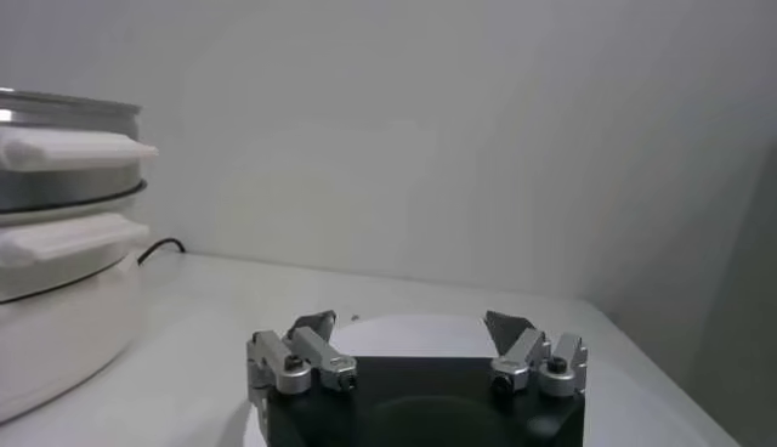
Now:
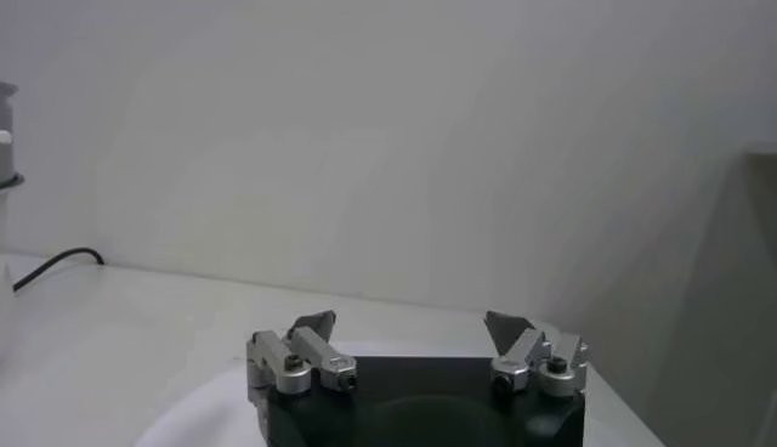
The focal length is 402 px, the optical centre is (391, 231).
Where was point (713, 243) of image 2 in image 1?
[752, 224]
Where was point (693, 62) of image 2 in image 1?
[733, 49]
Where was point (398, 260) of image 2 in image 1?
[445, 245]
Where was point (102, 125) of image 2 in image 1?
[182, 131]
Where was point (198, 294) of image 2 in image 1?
[270, 277]
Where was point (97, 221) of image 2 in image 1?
[179, 215]
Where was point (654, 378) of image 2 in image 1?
[692, 354]
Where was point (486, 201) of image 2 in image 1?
[527, 189]
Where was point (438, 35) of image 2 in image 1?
[481, 37]
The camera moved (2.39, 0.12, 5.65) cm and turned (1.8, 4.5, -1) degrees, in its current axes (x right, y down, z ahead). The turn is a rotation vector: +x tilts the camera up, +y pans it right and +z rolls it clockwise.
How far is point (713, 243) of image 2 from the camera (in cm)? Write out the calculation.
Match in image 1: (752, 224)
Lens distortion: small
Corrected for the turn = (752, 224) rotated by (-1.8, -4.5, 1) degrees = (699, 242)
Parallax in x = 699 − 713 = -14 px
Pixels from centre = 699 − 391 = 308 px
Depth = (focal length × move right − pixels from centre × move ahead) / parallax = (402 × 2.39 − 308 × 5.65) / (-14) = (960.78 − 1740.2) / (-14) = -779.42 / (-14) = 55.7 cm
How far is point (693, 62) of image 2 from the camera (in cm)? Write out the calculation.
Match in image 1: (733, 49)
Lens distortion: small
Corrected for the turn = (733, 49) rotated by (-1.8, -4.5, 1) degrees = (681, 80)
Parallax in y = 80 − 62 = 18 px
Pixels from centre = 80 − 231 = -151 px
Depth = (focal length × move down − pixels from centre × move ahead) / parallax = (402 × 0.12 − (-151) × 5.65) / 18 = (48.24 − (-853.15)) / 18 = 901.39 / 18 = 50.1 cm
